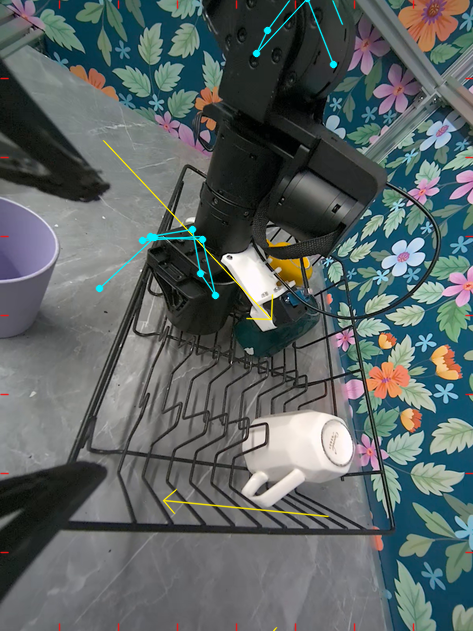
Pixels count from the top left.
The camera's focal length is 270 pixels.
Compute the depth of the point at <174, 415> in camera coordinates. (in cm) 34.0
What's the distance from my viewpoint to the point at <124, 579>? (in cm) 24.3
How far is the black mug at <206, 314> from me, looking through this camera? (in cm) 30.1
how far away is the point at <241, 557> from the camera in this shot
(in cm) 29.8
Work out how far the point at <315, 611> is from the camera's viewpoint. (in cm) 30.8
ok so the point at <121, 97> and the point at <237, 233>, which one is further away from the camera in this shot point at <121, 97>
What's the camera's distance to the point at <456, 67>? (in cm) 59.9
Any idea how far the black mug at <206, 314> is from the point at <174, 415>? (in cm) 14.3
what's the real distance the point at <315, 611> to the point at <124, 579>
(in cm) 23.4
